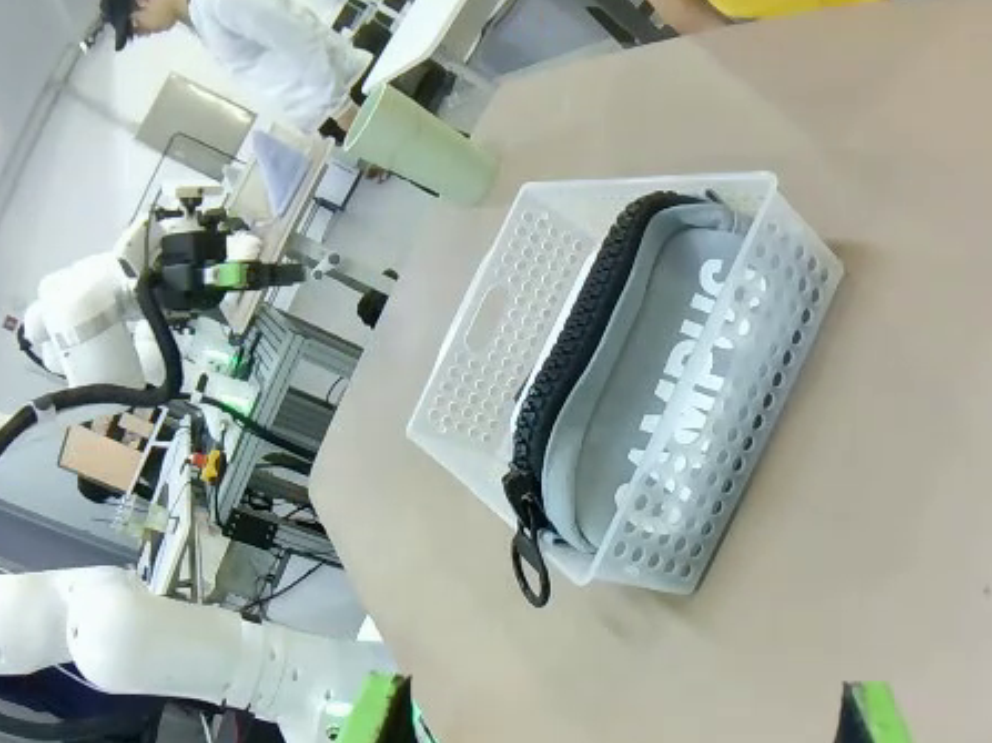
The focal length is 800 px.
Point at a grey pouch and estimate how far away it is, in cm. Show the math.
Location: (591, 393)
Opposite edges: (515, 571), (690, 197)
Size in pixels = √((690 - 515)² + (571 - 197)²) = 413 px
Physical size ≈ 21.6 cm
Depth = focal length · physical size / size in pixels = 800 · 21.6 / 413 = 41.8 cm
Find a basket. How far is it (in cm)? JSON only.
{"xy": [755, 320], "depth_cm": 37.4}
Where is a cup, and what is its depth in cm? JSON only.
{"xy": [393, 134], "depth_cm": 79.6}
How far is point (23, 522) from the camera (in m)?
3.73
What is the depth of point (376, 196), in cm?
435.7
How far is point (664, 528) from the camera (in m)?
0.38
